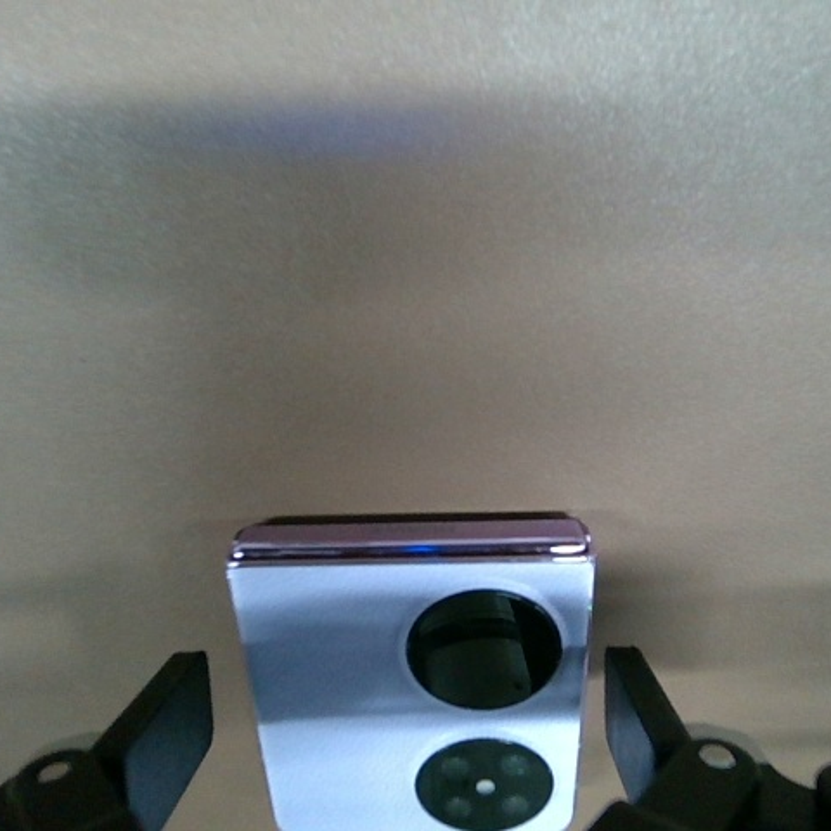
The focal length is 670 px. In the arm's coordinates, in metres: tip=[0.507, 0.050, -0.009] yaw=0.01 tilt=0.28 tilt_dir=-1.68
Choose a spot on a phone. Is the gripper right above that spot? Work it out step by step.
Phone: pixel (326, 658)
Spot straight below the gripper: (408, 662)
Gap right in the picture ~ -0.014 m
Gap up in the picture ~ 0.021 m
Picture right, in the arm's axes = (cos(yaw), sin(yaw)) = (cos(0.01), sin(0.01)) = (1.000, 0.010)
Picture up, in the arm's axes = (-sin(yaw), cos(yaw)) = (-0.010, 1.000)
Move = gap right * picture right + gap up * picture up = -0.014 * (1.000, 0.010) + 0.021 * (-0.010, 1.000) = (-0.014, 0.021) m
Goal = tip + move = (0.507, 0.050) + (-0.014, 0.021) = (0.493, 0.071) m
Length of the move = sqrt((-0.014)**2 + 0.021**2) = 0.025 m
Lined up (within 0.02 m)? 0.025 >= 0.02, so no
